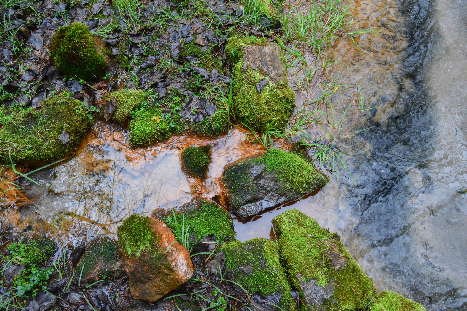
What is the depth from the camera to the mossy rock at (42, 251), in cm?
249.0
